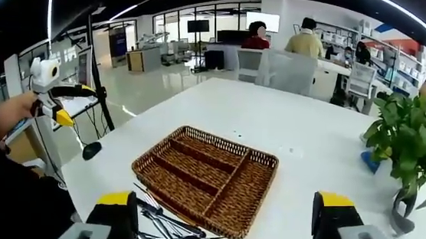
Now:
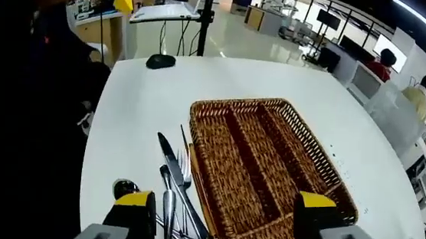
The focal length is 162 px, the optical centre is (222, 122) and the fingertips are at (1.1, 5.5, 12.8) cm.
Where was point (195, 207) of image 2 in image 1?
[173, 218]
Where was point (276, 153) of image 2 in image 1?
[198, 161]
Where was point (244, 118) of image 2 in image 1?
[166, 154]
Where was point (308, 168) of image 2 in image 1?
[224, 155]
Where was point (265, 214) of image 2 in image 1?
[214, 196]
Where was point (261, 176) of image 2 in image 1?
[196, 179]
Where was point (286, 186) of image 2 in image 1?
[215, 174]
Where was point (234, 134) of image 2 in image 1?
[166, 167]
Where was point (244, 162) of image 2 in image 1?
[182, 178]
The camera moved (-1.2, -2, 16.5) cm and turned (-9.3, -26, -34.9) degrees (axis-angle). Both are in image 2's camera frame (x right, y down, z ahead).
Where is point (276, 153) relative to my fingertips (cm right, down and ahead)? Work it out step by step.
In image 1: (198, 161)
Lens distortion: too large to triangulate
Depth by eye: about 32.9 cm
Right of the camera: about 11.6 cm
Down from the camera: about 6.8 cm
Offset = (right, down, depth) - fingertips = (11.6, 6.8, 32.9) - (1.1, 5.5, 12.8) = (10.5, 1.3, 20.1) cm
Is that point where the fingertips would close? no
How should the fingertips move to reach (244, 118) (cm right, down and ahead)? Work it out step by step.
In image 1: (166, 154)
Lens distortion: small
Without the rotation = (166, 154) rotated by (9.3, 26, 34.9) degrees = (238, 113)
Parallax in x = 238 - 244 = -6 px, too small to triangulate
Depth by eye: about 38.6 cm
Right of the camera: about 5.4 cm
Down from the camera: about -0.9 cm
Offset = (right, down, depth) - fingertips = (5.4, -0.9, 38.6) - (1.1, 5.5, 12.8) = (4.3, -6.4, 25.8) cm
Is that point where the fingertips would close? no
